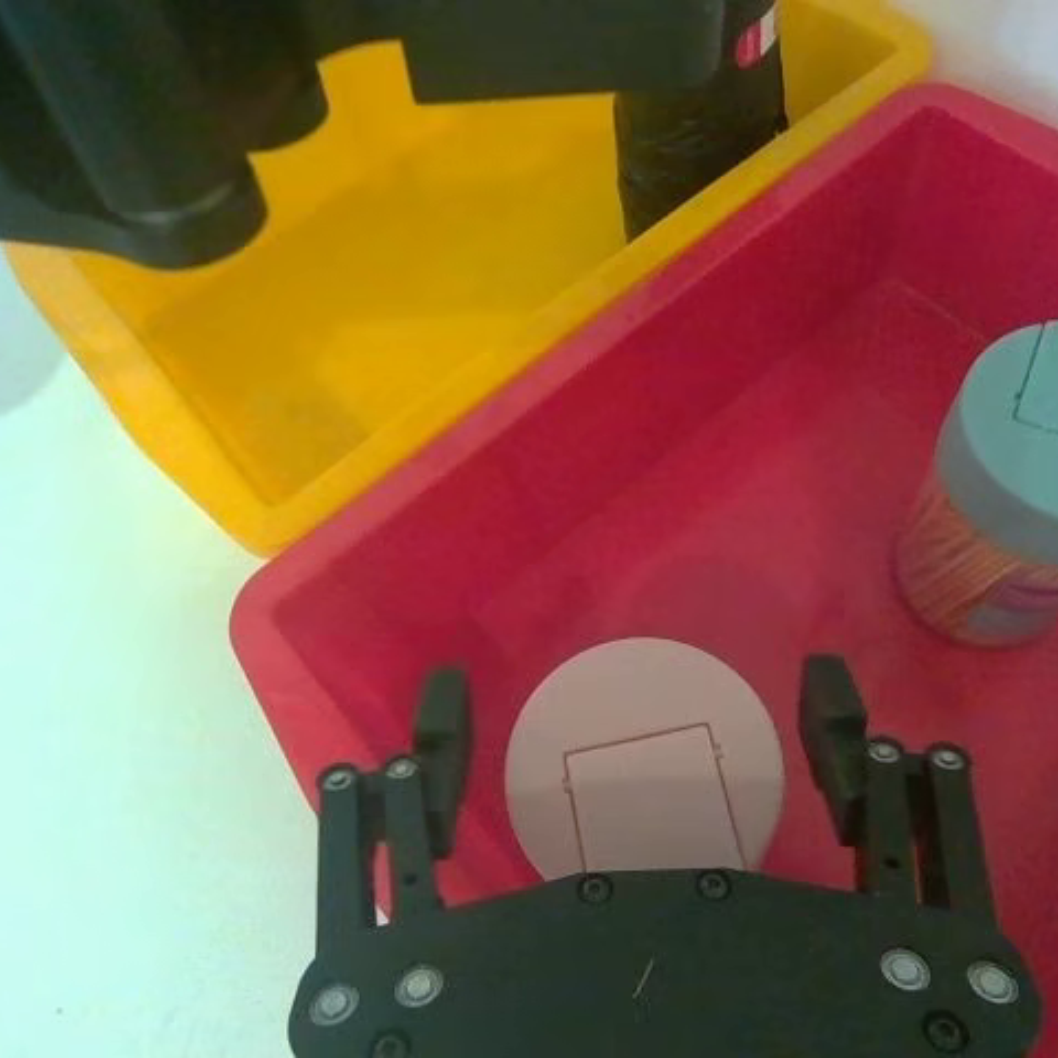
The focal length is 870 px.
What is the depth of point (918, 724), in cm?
23.0
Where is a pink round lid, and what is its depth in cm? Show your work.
Location: (644, 765)
Edge pixels: (508, 763), (779, 748)
Apparent span = √((779 - 508)² + (763 - 748)²) = 271 px
Real span ≈ 4.8 cm
Distance = focal length × real span / apparent span = 870 × 4.8 / 271 = 15.4 cm
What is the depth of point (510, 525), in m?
0.236
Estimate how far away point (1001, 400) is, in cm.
17.7
